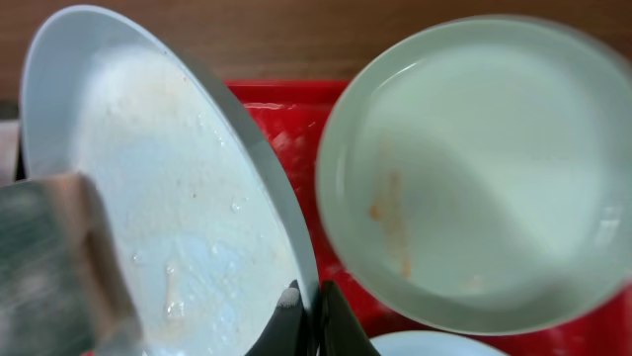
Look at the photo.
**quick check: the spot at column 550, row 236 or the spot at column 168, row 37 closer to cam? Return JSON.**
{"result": "spot at column 550, row 236"}

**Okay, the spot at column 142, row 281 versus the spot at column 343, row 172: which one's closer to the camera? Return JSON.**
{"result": "spot at column 142, row 281"}

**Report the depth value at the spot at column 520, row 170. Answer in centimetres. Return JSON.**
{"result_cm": 20.2}

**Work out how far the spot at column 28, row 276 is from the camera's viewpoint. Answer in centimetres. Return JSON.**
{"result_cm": 14.7}

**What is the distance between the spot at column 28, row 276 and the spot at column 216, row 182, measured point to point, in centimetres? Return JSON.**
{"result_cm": 11.6}

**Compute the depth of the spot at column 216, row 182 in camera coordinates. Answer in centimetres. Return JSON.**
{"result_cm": 10.7}

